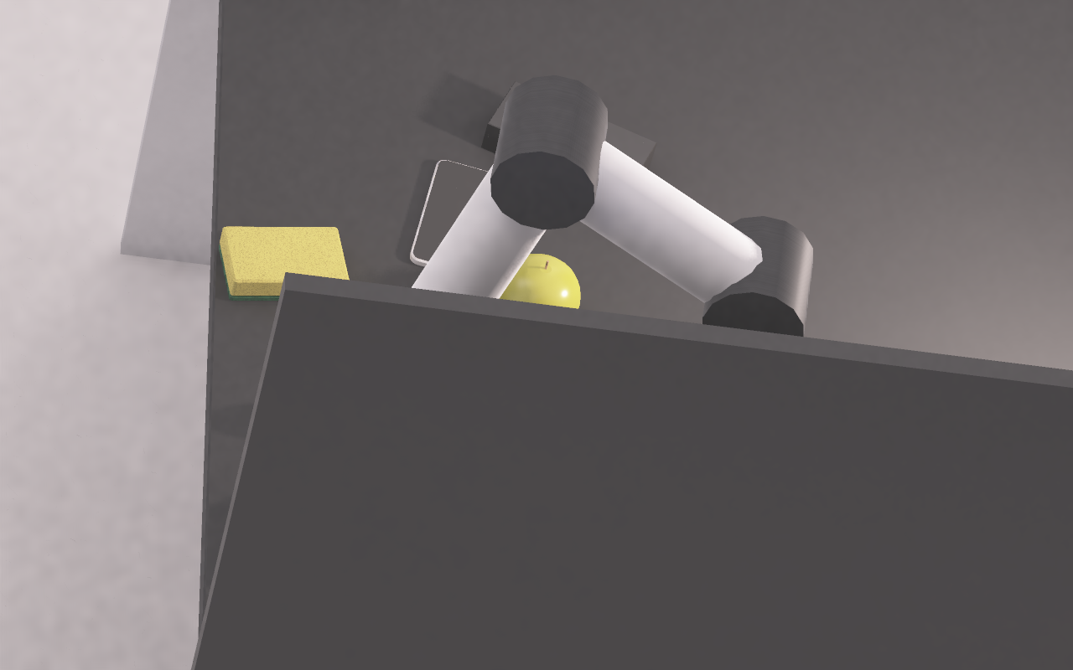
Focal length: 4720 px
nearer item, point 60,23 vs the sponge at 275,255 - the sponge at 275,255
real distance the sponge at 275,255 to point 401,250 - 0.14 metres
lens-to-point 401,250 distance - 4.59 metres
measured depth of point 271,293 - 4.50 metres
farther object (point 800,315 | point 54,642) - point 54,642
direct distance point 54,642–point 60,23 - 1.00 metres
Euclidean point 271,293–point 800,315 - 0.67 metres
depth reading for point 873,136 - 4.85 metres
